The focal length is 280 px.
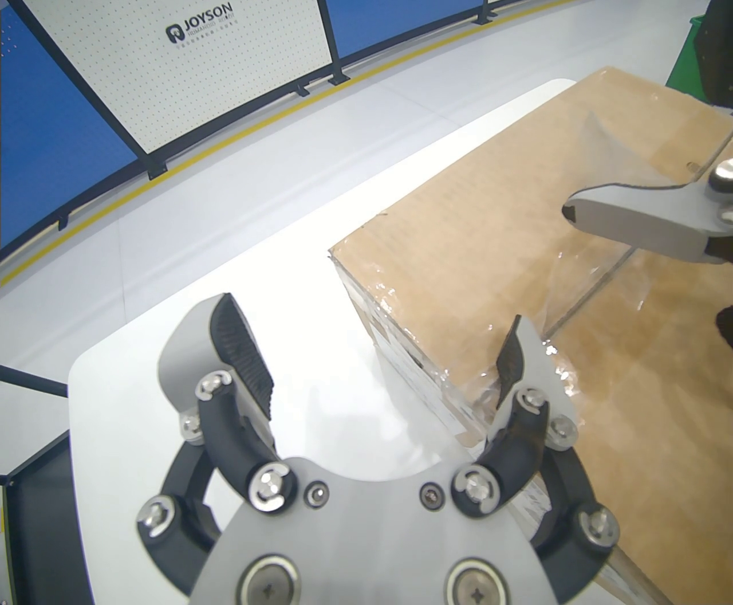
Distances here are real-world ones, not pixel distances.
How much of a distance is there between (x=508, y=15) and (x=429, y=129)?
1952mm

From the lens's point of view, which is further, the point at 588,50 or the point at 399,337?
the point at 588,50

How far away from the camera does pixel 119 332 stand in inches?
14.96

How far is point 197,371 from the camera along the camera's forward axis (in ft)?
0.285

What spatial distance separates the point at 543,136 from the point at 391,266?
0.152 m

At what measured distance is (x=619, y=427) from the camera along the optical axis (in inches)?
3.97

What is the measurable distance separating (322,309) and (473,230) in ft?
0.746

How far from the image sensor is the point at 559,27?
6.628 feet

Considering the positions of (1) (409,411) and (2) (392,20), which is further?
(2) (392,20)

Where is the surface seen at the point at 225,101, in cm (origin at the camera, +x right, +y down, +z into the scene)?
(-101.9, -137.9, 179.0)

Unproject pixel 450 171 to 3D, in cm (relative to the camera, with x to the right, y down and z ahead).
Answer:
(5.2, -9.0, 18.5)

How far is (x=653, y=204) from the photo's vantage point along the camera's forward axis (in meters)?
0.088

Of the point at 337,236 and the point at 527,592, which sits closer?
the point at 527,592

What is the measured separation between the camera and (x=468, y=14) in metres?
2.125

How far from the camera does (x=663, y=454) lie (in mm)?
93

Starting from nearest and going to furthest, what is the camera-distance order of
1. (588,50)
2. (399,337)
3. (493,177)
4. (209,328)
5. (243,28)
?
1. (209,328)
2. (399,337)
3. (493,177)
4. (243,28)
5. (588,50)

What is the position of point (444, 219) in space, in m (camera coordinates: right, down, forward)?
(0.043, -0.051, 0.165)

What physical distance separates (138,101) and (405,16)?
6.420 ft

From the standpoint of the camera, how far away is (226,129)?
1936 mm

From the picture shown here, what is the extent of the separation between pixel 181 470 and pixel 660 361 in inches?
7.17

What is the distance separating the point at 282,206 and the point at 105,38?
1.334m

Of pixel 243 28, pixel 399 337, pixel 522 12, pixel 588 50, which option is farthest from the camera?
pixel 522 12

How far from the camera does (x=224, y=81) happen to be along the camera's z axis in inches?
67.28
